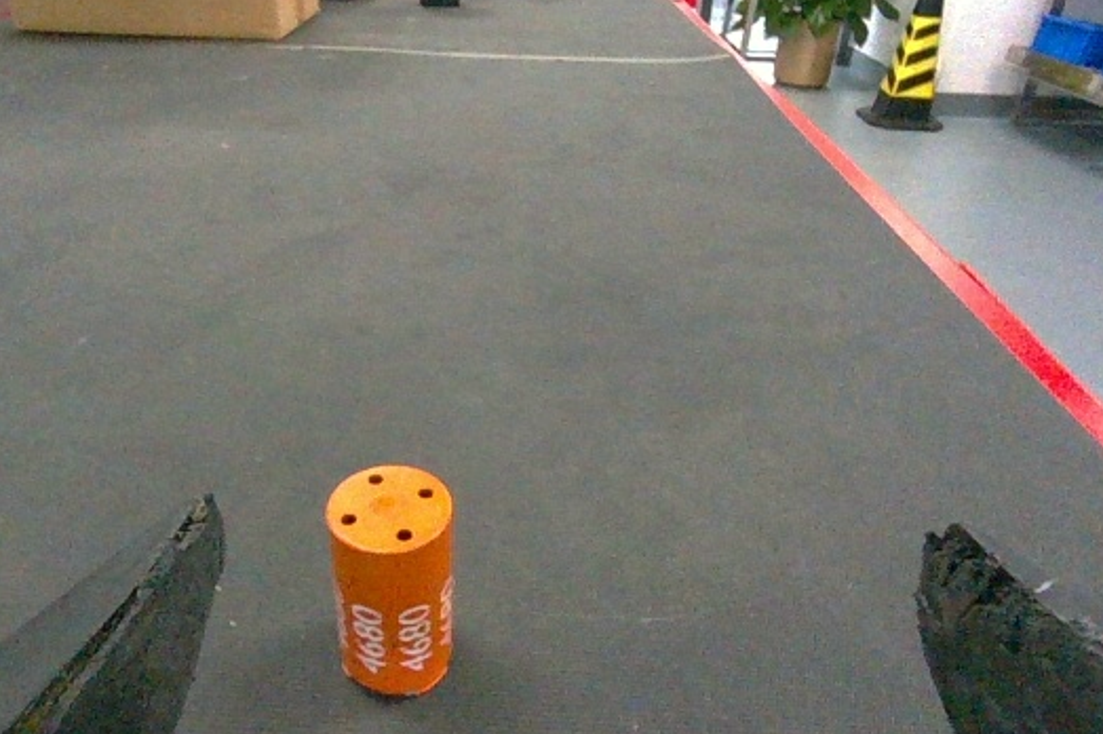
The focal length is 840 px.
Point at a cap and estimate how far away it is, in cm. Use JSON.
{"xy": [391, 581], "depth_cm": 29.0}
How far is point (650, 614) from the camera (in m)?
0.36
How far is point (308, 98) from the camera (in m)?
1.09
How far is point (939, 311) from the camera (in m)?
0.62
